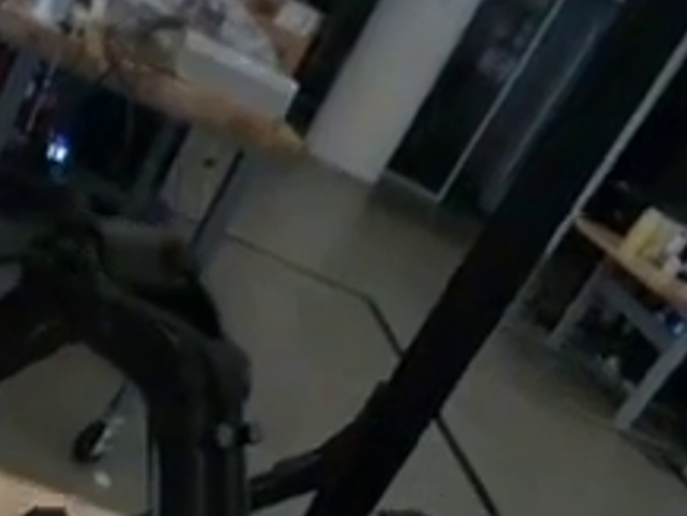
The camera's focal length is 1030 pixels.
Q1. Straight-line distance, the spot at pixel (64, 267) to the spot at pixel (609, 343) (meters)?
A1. 5.653 m

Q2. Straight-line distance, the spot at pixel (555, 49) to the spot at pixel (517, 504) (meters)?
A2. 3.218 m

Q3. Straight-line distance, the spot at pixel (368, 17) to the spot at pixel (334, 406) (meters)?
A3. 2.866 m

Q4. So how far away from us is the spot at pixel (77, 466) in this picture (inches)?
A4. 103.2 in

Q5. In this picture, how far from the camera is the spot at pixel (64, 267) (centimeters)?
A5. 53.9 cm

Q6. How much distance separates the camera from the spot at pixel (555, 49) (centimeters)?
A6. 632.5 cm

